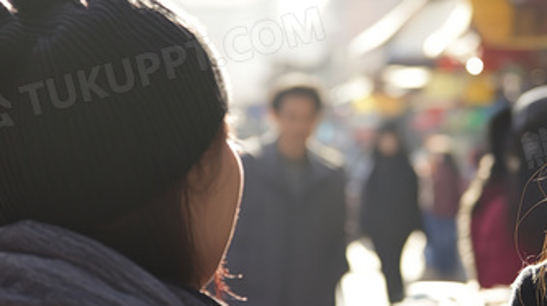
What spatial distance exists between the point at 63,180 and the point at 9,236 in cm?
10

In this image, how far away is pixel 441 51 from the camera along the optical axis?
12.3 meters

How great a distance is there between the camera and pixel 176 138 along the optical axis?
173cm

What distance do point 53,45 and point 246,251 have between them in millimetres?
5195

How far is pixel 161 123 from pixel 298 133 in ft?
17.7

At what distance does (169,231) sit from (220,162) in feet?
0.41

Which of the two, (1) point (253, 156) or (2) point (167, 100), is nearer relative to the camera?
(2) point (167, 100)

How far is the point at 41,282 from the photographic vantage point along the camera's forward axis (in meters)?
1.60

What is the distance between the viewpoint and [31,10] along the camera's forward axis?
1742 millimetres

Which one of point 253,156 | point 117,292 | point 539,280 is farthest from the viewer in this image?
point 253,156

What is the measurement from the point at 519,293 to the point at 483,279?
420 cm

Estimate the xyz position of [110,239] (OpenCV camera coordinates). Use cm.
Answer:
(-22, 12, 173)

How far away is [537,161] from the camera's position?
551 centimetres

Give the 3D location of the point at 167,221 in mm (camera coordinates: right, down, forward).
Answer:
(-141, 93, 1744)

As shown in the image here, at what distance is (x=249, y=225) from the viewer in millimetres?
6845

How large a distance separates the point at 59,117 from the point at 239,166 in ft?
0.99

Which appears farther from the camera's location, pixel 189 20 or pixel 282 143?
pixel 282 143

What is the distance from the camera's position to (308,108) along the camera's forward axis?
23.6 ft

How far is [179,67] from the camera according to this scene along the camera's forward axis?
175cm

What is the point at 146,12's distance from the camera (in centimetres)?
175

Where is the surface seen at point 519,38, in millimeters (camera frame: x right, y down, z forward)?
(1835, -859, 9477)

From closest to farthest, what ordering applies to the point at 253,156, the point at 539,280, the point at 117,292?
the point at 117,292 → the point at 539,280 → the point at 253,156
